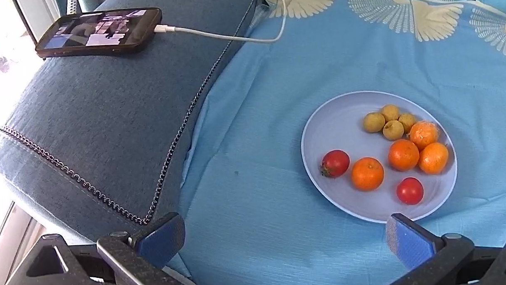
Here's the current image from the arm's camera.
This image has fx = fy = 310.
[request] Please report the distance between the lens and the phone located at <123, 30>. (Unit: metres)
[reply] roughly 0.282m
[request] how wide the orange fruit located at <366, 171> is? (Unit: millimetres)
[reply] roughly 37mm
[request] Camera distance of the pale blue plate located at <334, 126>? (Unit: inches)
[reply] roughly 15.4in
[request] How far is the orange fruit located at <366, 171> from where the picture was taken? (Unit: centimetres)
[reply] roughly 32.5cm
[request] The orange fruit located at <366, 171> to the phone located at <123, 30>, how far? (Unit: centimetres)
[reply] roughly 30.3cm
